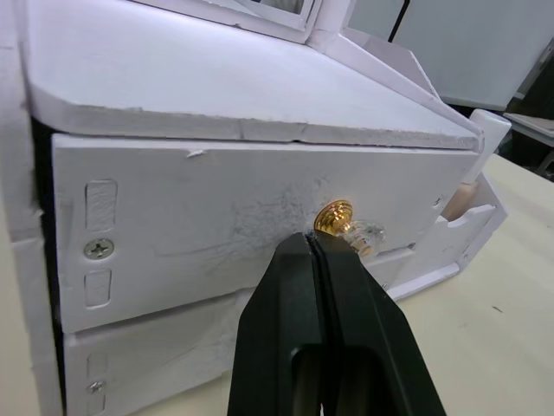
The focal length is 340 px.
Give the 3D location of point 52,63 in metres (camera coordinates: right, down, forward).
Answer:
(-0.042, -0.027, 0.063)

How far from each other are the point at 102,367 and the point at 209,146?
0.237 feet

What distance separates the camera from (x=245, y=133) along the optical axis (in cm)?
7.2

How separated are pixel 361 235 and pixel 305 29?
0.552 feet

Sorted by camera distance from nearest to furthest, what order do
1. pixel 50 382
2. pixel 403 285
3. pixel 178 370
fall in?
pixel 50 382 < pixel 178 370 < pixel 403 285

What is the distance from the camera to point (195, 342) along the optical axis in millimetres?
108

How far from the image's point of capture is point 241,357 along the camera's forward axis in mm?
60

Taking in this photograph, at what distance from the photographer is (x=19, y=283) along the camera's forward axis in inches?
2.71

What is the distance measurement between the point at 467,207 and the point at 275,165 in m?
0.22

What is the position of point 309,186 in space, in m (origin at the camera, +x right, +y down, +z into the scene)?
(0.009, -0.005, 0.090)

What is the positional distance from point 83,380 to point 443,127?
14.5 centimetres

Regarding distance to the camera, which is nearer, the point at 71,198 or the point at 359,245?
the point at 71,198

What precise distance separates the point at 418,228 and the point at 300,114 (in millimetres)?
93

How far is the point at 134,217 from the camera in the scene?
0.226 ft

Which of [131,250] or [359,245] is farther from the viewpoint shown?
[359,245]

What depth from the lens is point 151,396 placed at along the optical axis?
4.65 inches

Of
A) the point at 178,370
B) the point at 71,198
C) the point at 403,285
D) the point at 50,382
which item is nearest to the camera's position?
the point at 71,198

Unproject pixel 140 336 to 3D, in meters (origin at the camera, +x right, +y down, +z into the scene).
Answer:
(-0.037, 0.036, 0.093)

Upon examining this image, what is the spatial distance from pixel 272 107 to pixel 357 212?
47 mm

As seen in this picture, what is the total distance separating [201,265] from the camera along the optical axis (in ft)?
0.28

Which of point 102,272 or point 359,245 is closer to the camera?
point 102,272

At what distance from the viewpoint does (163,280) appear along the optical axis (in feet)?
0.28

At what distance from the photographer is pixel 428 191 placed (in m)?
0.13
